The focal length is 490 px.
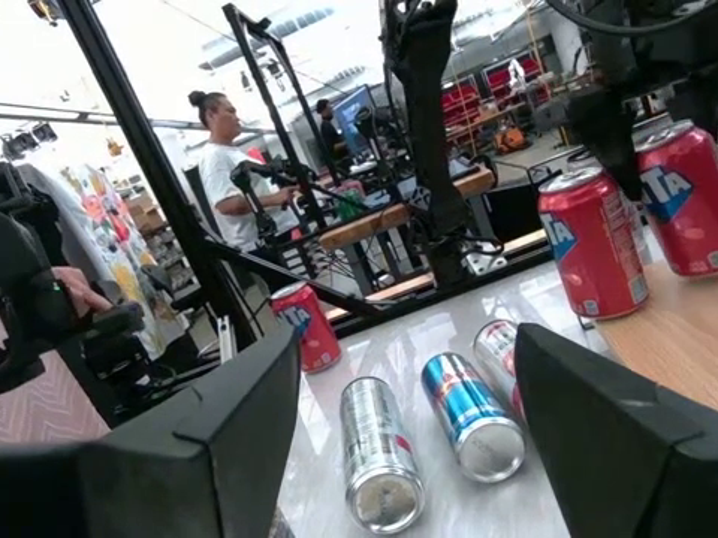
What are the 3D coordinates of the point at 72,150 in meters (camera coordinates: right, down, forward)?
(-2.063, -0.857, 3.468)

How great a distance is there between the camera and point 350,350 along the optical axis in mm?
734

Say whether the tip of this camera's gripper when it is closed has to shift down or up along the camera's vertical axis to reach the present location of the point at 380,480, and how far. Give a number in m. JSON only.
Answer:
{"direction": "down", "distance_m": 0.129}

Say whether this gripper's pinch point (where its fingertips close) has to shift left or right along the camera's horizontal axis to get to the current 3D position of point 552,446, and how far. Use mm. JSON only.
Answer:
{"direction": "right", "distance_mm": 24}

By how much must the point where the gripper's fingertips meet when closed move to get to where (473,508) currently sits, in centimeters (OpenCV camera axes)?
(6.8, 14.9, 22.5)

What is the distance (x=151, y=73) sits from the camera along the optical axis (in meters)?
3.72

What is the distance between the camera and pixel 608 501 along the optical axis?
0.07 m

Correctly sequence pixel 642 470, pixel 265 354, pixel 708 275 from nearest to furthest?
1. pixel 642 470
2. pixel 265 354
3. pixel 708 275

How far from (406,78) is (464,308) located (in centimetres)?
32.7

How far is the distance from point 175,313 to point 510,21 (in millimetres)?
3697

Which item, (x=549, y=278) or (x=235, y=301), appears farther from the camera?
(x=235, y=301)

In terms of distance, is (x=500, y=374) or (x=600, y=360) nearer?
(x=600, y=360)

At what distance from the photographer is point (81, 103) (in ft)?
11.68

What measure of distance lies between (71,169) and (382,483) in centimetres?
376.0

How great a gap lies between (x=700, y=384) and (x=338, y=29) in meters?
4.45

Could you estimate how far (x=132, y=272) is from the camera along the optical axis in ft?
11.63

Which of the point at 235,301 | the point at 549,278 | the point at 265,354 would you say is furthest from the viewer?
the point at 235,301

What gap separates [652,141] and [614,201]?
5.7cm

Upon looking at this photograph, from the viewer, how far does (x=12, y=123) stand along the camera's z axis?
3088 mm

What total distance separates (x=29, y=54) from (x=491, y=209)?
3.14 metres

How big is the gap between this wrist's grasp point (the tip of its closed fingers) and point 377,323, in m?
0.69

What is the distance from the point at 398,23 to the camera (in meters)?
0.58

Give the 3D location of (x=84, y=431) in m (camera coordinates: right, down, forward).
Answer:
(-1.541, 0.912, 2.712)

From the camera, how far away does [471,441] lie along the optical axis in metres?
0.35

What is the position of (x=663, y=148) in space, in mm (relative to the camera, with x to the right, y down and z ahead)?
(244, -97, 381)

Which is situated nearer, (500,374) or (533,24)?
(500,374)

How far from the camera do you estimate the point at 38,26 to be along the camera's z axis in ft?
10.61
